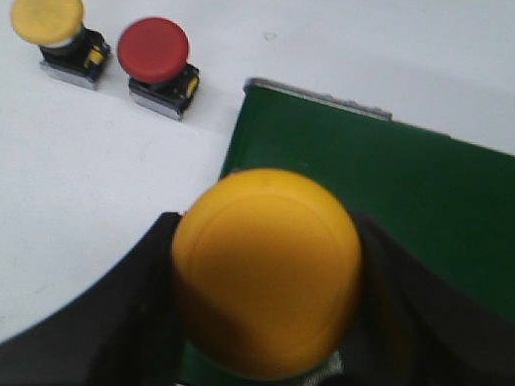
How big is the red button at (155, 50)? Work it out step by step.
Real span ≈ 3.7 cm
Edge pixels: (117, 50), (188, 50)
Span in the image = 188 - 117 = 71 px
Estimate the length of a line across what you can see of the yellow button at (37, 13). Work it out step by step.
Real span ≈ 3.7 cm
Edge pixels: (11, 13), (83, 13)
Span in the image = 83 - 11 = 72 px
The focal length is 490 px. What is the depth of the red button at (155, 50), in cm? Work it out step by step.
Depth = focal length * real span / span in the image = 490 * 3.7 / 71 = 25.5 cm
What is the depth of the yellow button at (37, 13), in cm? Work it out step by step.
Depth = focal length * real span / span in the image = 490 * 3.7 / 72 = 25.2 cm
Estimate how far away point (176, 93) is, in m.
0.291
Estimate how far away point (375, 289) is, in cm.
9.5
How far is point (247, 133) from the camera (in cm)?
25.6
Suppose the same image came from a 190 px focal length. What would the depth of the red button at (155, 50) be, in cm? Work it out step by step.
Depth = focal length * real span / span in the image = 190 * 3.7 / 71 = 9.9 cm
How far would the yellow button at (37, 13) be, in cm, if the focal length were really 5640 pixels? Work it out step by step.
Depth = focal length * real span / span in the image = 5640 * 3.7 / 72 = 289.8 cm
